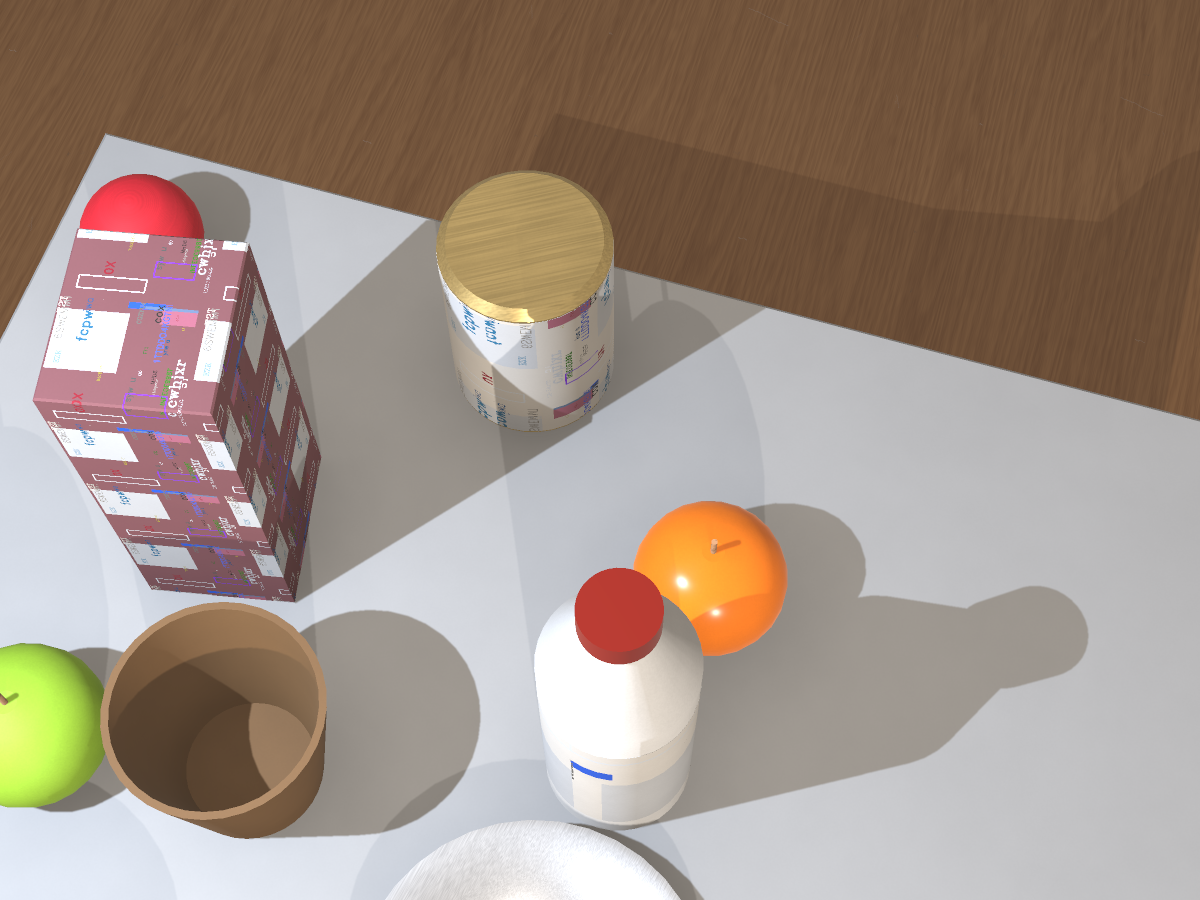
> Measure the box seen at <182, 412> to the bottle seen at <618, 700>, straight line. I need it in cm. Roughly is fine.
18 cm
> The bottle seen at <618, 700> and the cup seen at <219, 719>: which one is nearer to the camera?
the bottle
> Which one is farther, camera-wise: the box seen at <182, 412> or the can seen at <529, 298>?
the can
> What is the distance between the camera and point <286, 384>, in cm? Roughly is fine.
75 cm
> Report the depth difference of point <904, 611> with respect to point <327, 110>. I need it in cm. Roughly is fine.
-90 cm
